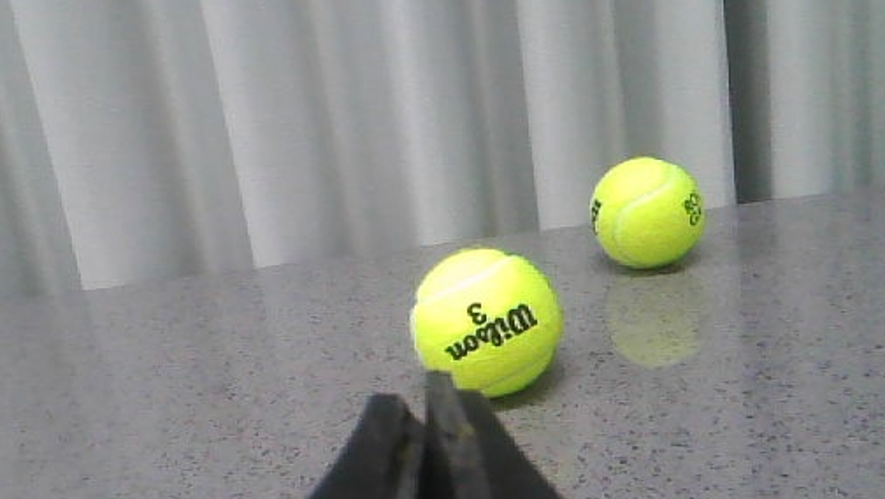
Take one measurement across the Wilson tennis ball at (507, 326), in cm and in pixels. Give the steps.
Physical size ≈ 6.5 cm
Endpoints: (415, 301), (557, 341)
Size in the image = √((557 − 415)² + (341 − 301)²) = 148 px
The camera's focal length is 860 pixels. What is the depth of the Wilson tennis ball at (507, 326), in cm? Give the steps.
Distance = focal length × physical size ÷ size in the image = 860 × 6.5 ÷ 148 = 37.8 cm
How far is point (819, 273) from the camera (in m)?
0.480
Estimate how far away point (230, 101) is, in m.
0.644
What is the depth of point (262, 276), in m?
0.661
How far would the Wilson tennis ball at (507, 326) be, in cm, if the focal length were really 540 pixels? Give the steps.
Distance = focal length × physical size ÷ size in the image = 540 × 6.5 ÷ 148 = 23.7 cm
